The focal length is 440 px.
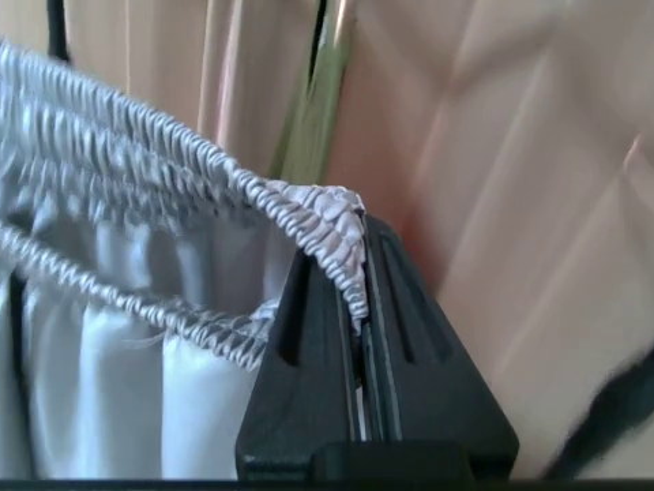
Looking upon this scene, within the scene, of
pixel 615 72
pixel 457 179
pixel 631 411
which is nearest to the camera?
pixel 631 411

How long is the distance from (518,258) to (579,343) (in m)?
0.111

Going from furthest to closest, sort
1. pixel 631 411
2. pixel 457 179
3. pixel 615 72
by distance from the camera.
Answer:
pixel 457 179
pixel 615 72
pixel 631 411

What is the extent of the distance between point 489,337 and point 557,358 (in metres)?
0.077

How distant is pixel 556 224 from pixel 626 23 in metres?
0.185

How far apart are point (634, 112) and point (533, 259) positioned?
16.8 cm

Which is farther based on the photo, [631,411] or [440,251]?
[440,251]

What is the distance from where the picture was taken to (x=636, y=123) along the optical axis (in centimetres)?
38.7

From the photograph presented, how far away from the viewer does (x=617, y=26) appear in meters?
0.374

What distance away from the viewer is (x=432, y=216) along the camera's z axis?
531mm

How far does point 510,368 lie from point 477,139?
28.2cm

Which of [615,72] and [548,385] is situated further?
[548,385]

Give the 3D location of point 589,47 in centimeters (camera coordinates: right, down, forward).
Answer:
(23.0, -17.4, 38.9)

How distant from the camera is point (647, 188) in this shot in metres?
0.399

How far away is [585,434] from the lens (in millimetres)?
316

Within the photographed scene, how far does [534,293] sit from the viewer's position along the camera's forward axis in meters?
0.494

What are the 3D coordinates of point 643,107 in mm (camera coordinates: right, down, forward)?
(272, -119, 381)

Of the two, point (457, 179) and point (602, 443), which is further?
point (457, 179)

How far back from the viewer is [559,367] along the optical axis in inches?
19.80

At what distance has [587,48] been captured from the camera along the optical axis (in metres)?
0.390

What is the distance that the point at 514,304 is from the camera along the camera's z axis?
51.3cm

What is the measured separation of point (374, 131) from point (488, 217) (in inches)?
6.61

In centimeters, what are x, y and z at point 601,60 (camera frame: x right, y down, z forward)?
(24.0, -16.1, 38.7)
